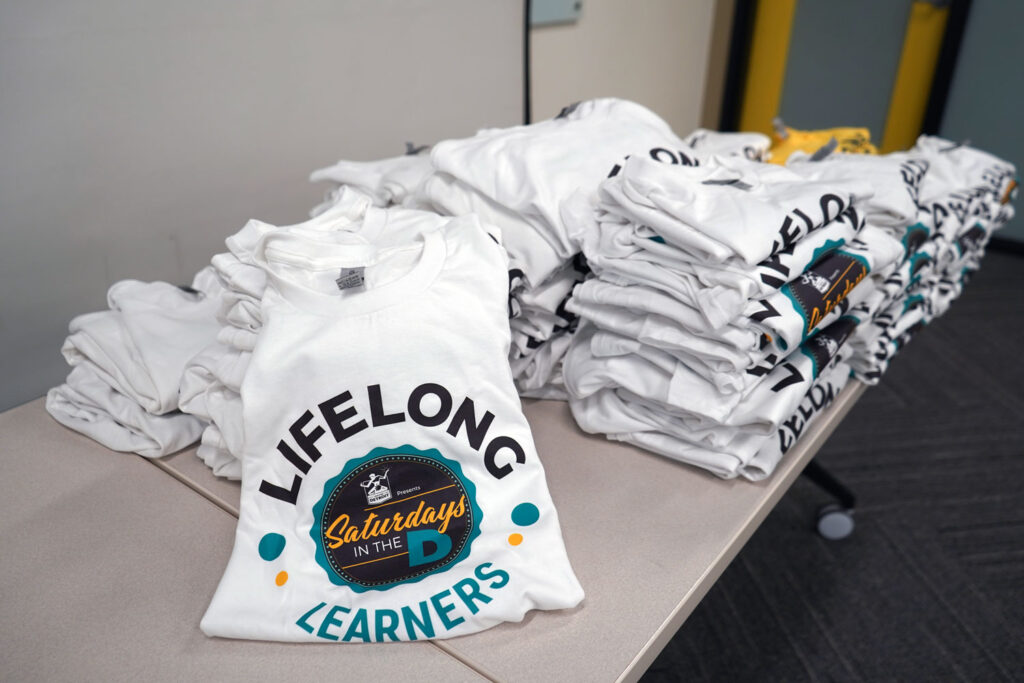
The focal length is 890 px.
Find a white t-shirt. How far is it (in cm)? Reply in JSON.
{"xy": [386, 451], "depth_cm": 82.8}
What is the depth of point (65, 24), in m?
1.176
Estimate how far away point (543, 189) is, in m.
1.035
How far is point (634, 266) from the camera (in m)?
0.983
